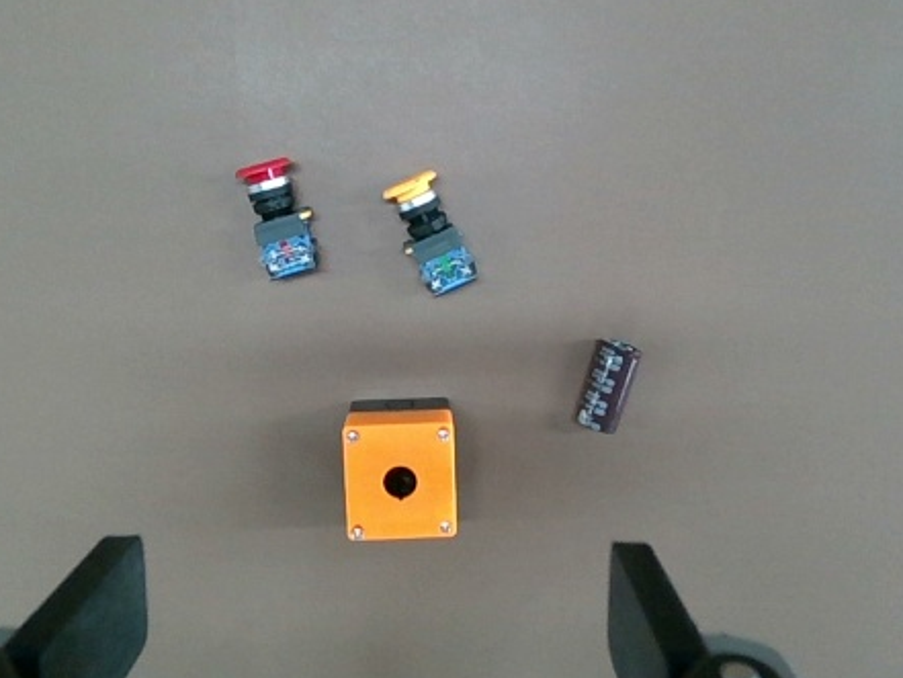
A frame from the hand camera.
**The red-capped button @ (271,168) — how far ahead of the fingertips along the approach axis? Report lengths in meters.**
0.370m.

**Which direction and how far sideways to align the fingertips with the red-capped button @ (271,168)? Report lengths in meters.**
Left by 0.095m.

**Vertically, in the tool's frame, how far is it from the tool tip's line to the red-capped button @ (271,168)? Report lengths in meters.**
Up by 0.086m.

